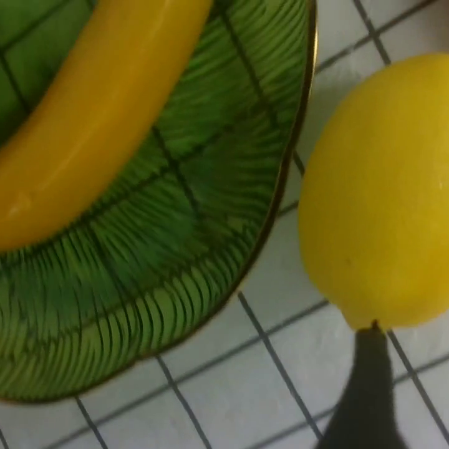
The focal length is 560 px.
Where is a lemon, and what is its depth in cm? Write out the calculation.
Pixel: (404, 187)
Edge pixels: (378, 322), (428, 55)
Size in pixels = sqrt((428 - 378)^2 + (322 - 55)^2) = 272 px
Real size ≈ 8.6 cm
Depth = focal length * real size / size in pixels = 560 * 8.6 / 272 = 17.7 cm
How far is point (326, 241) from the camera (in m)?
0.181
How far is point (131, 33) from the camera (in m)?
0.200
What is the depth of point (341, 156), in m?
0.178
